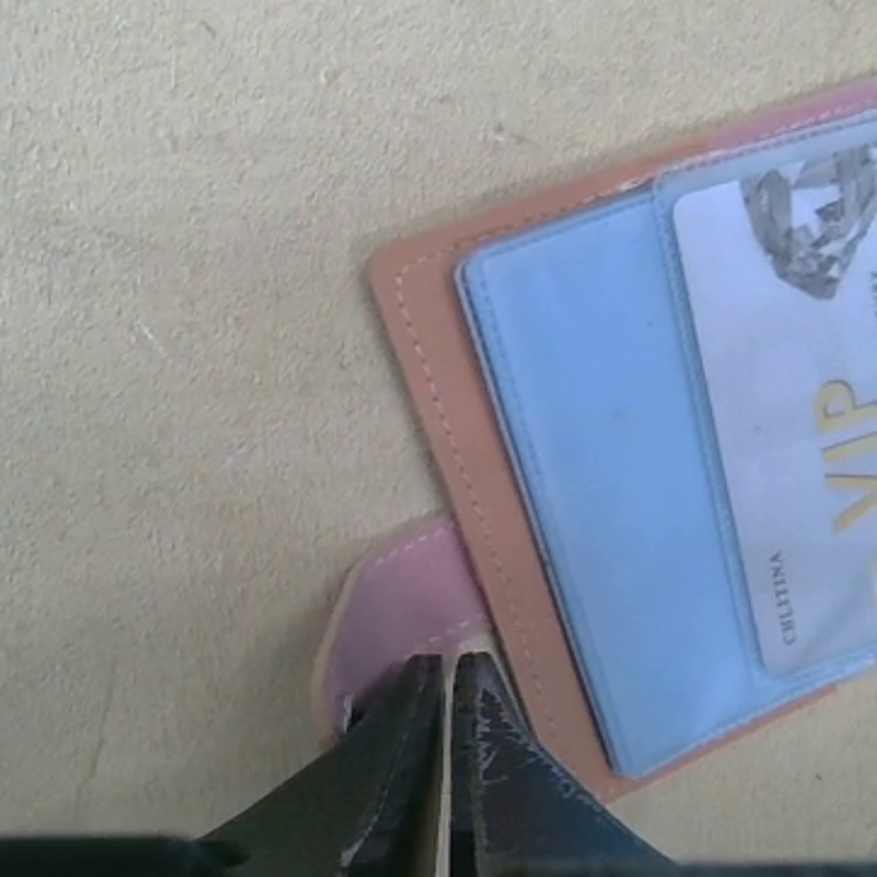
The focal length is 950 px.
Which gripper side, right or left, should face the pale VIP card at <841, 267> for a sideways push, as the camera sees it?
Right.
If this image were split down the middle into two tiles, which tile would hold the pale VIP card at <841, 267>, left or right?
Right.
